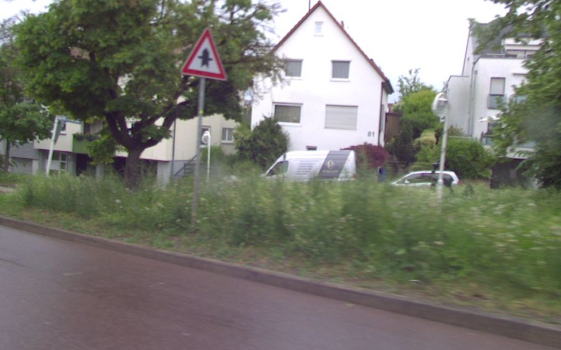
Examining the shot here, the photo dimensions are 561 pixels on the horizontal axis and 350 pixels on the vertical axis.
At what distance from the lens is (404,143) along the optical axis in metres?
34.7

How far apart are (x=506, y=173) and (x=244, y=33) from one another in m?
33.3

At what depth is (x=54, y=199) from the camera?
1210cm

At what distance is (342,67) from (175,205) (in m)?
25.5

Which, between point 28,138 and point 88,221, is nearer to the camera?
point 88,221

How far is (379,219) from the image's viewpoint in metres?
6.38

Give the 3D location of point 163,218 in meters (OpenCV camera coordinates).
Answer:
(-1.87, 0.68, 8.63)

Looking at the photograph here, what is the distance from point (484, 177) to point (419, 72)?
25.4 meters

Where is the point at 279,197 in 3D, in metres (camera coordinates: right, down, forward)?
(-0.01, 0.29, 7.16)

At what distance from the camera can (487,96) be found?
3871 centimetres

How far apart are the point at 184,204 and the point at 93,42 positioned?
15.3 ft

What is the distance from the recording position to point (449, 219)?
20.2 feet

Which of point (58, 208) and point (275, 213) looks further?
point (58, 208)

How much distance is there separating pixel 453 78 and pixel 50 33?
41367mm

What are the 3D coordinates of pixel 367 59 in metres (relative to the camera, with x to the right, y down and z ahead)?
(5.29, -6.79, 32.17)

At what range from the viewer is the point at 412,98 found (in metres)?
42.8

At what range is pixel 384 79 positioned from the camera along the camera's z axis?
105ft

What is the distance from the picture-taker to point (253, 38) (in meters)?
9.81

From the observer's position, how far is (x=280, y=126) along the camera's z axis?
34.1 meters

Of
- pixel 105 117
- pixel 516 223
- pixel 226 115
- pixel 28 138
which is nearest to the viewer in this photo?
pixel 516 223

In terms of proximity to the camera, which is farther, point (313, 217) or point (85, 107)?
point (85, 107)

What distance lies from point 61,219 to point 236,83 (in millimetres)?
4557

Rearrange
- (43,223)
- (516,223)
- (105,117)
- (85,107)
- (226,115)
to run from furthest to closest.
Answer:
(226,115)
(105,117)
(85,107)
(43,223)
(516,223)
